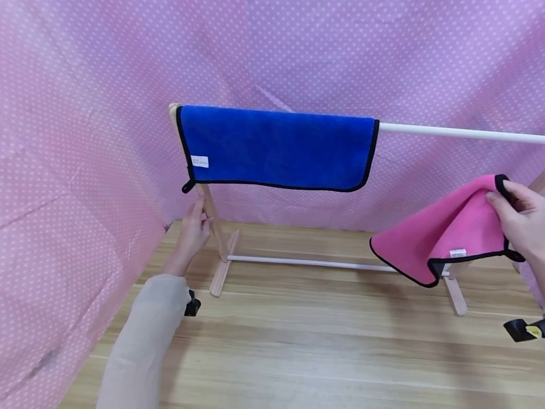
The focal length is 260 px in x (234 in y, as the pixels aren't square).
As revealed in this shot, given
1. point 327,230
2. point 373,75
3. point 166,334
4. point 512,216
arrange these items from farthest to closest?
point 327,230 → point 373,75 → point 166,334 → point 512,216

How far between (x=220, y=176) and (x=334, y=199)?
0.33 meters

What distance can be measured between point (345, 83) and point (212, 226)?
41.8 centimetres

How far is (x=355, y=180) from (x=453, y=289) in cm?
46.3

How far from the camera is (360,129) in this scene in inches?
14.30

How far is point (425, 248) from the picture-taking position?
45.4 centimetres

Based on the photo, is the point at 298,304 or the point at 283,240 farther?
the point at 283,240

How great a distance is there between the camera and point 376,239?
0.53 m

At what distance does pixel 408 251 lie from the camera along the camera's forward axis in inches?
18.94

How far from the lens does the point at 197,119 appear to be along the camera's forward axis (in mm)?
400

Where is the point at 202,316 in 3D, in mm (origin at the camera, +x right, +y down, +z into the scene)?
(-157, 282, 622)

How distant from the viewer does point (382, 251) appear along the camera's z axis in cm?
52.4

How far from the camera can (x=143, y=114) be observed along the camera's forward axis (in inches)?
23.03

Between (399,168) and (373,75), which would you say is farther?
(399,168)

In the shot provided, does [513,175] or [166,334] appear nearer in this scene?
[166,334]

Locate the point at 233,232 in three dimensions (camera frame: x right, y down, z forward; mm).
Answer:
(-111, 91, 795)

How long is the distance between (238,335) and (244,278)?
0.15m

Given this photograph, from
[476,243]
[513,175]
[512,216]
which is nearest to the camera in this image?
[512,216]

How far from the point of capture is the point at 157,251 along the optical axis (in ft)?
2.48

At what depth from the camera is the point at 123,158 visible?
655mm

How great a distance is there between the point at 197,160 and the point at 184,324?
41.7cm

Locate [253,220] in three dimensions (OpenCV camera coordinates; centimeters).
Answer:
(-5.6, 5.5, 81.5)

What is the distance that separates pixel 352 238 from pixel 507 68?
52.9 cm
